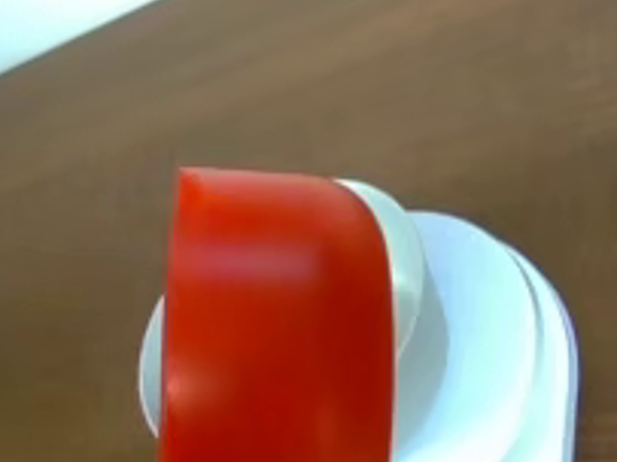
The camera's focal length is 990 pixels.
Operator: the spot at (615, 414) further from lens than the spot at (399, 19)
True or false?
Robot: false
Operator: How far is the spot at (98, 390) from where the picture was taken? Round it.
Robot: 52 cm
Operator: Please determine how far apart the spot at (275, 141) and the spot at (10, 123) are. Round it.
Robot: 29 cm
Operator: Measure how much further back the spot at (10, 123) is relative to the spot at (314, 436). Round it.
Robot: 66 cm
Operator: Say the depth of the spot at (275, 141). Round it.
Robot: 56 cm
